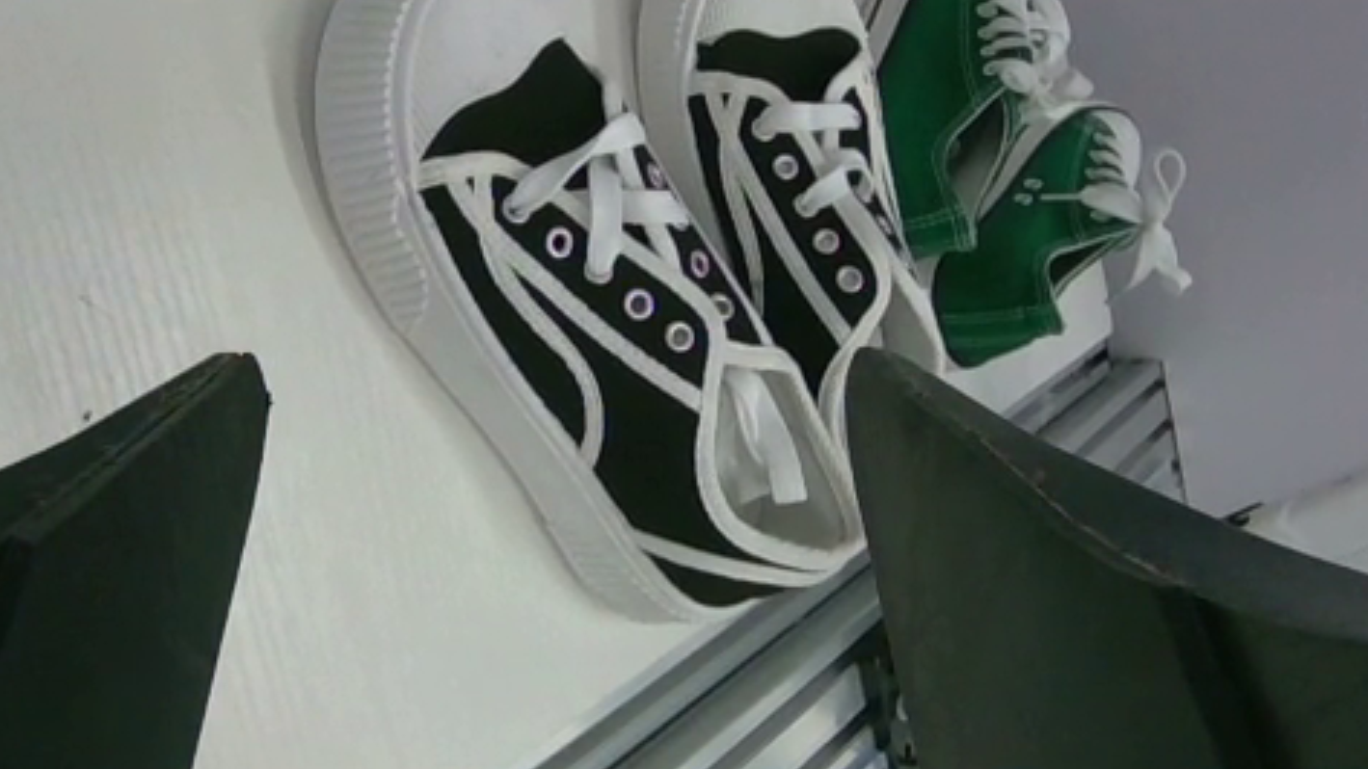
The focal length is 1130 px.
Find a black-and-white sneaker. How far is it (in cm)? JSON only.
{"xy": [519, 235], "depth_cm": 32.5}
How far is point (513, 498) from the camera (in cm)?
37.8
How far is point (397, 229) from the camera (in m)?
0.32
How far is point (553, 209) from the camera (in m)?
0.33
